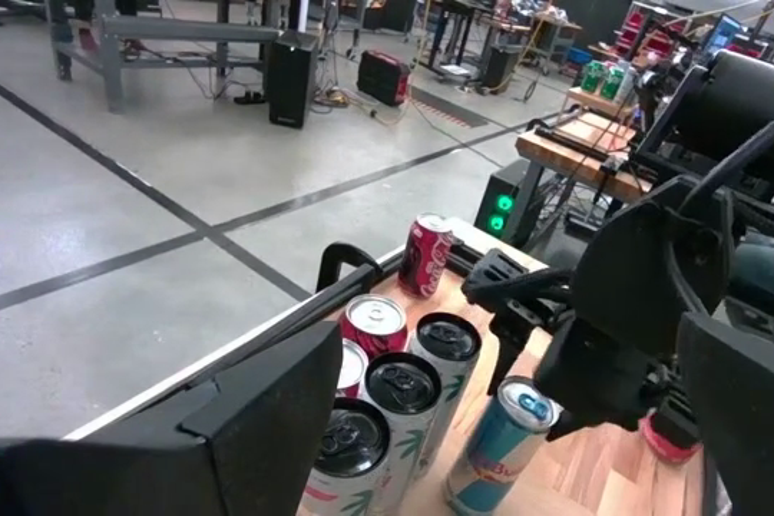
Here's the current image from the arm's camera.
**Checking: how far is the tall can seen at column 519, row 416 from my camera right now? Give it in cm. Digits only.**
34.6

**Checking: how far is the red can seen at column 424, row 260 from my camera right now? Give it in cm. Digits only.**
69.5

**Checking: how far is the black lid seen at column 357, row 435 from my camera right now? Give it in cm. Digits only.**
27.5

